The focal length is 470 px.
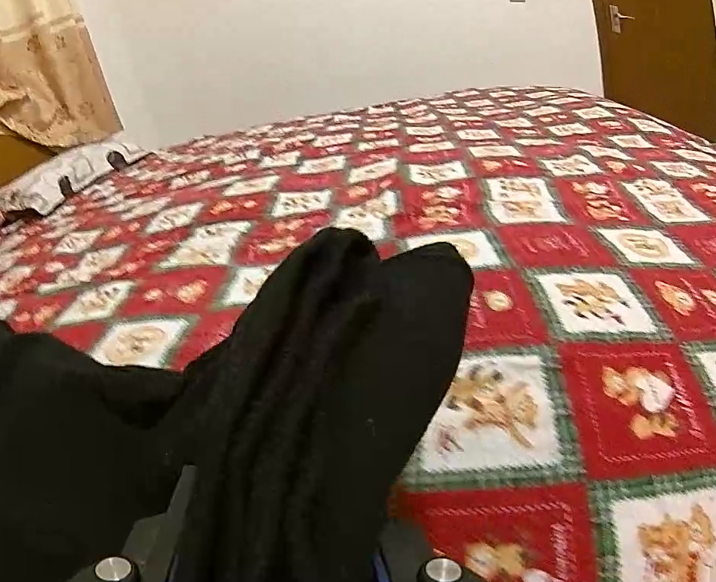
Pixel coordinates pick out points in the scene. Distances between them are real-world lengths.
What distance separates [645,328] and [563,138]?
0.604 m

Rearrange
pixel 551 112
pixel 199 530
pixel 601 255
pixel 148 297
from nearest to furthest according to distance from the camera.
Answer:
1. pixel 199 530
2. pixel 601 255
3. pixel 148 297
4. pixel 551 112

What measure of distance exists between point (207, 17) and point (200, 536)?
2561mm

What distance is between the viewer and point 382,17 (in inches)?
82.16

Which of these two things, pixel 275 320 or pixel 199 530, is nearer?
pixel 199 530

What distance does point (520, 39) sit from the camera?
210.9 centimetres

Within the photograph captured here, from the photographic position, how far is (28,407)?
17.2cm

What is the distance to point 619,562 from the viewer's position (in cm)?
16.1

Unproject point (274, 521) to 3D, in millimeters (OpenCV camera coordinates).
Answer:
(-16, 45, 84)

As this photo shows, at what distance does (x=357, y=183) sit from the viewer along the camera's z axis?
675mm

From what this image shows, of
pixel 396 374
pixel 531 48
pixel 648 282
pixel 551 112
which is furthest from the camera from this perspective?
pixel 531 48

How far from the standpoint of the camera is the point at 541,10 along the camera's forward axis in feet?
6.645

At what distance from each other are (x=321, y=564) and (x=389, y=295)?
74 mm

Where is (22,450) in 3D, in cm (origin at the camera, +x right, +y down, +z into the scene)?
(-14.6, 6.7, 15.9)

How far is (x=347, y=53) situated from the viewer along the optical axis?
7.098 feet

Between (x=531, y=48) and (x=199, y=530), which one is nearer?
(x=199, y=530)

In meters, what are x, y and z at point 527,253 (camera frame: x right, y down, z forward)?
(0.147, -0.036, 0.391)

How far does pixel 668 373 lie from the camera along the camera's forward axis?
246mm

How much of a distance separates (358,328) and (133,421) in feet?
0.417

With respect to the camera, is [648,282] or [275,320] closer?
[275,320]

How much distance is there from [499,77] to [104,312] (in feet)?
7.688

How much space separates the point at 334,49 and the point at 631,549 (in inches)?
94.68

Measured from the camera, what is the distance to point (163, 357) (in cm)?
33.7
